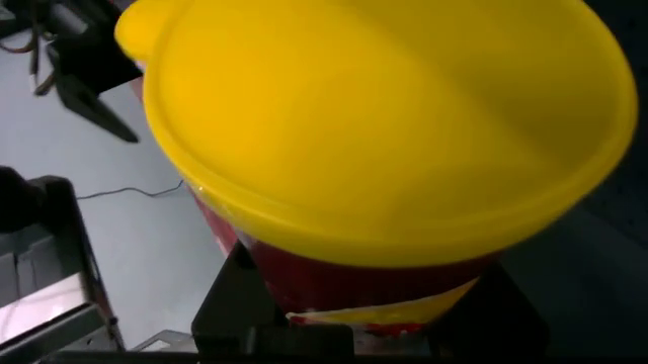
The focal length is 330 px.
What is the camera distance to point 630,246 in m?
0.30

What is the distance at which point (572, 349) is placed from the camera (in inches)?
9.94

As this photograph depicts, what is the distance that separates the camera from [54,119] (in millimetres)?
1682

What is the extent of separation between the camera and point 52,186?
57.4 centimetres

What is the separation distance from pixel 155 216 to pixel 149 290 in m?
0.32

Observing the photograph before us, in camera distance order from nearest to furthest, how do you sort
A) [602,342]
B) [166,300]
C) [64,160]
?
[602,342]
[166,300]
[64,160]

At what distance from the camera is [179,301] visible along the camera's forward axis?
1209mm

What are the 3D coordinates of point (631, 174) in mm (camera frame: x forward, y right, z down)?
(278, 260, -7)

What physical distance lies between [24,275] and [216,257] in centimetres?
80.1

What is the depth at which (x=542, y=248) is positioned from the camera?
29.9cm

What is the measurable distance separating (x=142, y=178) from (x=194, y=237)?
41.4 centimetres

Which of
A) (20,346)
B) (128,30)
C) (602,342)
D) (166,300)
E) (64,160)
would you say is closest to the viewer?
(128,30)

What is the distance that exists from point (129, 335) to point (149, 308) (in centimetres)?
10.0

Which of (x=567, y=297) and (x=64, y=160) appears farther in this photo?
(x=64, y=160)

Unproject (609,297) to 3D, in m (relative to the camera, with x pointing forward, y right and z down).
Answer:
(0.272, 0.236, 0.094)

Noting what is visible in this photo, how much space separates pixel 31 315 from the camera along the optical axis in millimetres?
454

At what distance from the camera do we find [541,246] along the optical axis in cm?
30.0

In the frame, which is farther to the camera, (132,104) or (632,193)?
(132,104)

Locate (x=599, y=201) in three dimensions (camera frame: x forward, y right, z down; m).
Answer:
(0.309, 0.260, 0.018)

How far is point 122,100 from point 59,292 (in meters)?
1.55

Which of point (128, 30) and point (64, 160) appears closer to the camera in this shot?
point (128, 30)

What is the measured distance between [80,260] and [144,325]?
81.9 cm

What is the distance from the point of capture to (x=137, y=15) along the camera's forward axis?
0.17 m
